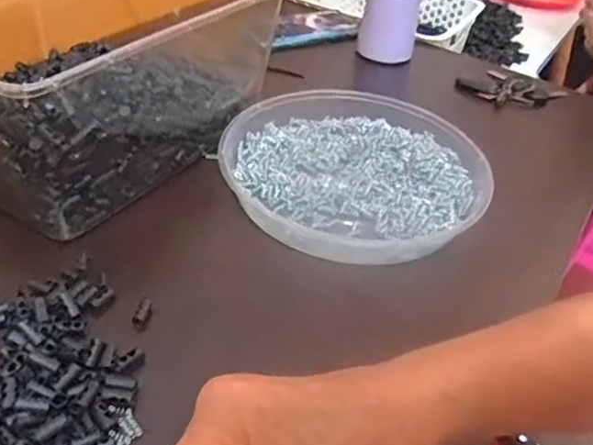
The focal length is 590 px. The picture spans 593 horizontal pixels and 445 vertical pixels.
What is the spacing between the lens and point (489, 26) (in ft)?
3.762

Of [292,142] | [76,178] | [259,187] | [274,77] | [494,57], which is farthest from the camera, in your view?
[494,57]

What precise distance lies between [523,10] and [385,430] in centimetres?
129.1

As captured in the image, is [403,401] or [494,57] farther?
[494,57]

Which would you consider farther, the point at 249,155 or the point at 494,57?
the point at 494,57

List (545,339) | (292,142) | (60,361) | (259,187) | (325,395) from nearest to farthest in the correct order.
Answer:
(325,395), (545,339), (60,361), (259,187), (292,142)

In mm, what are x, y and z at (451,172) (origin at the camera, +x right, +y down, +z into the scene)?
(141, -46, 542)

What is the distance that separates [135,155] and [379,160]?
230mm

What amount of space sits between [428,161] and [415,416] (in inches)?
14.66

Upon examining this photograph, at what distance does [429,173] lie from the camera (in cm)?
54.5

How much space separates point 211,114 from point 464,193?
23.9cm

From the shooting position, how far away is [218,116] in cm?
56.0

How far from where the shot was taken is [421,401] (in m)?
0.224

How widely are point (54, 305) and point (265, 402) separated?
234mm

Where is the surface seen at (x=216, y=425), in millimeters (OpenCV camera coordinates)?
(-29, 72, 213)

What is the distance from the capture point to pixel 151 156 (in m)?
0.492

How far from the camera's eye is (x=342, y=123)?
1.987 feet

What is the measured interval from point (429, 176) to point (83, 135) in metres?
0.301

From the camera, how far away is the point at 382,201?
1.708ft

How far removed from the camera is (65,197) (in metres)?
0.438

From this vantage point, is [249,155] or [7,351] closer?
[7,351]

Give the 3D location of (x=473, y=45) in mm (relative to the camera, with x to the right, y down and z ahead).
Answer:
(324, -325, 1082)

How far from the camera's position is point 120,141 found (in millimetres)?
448
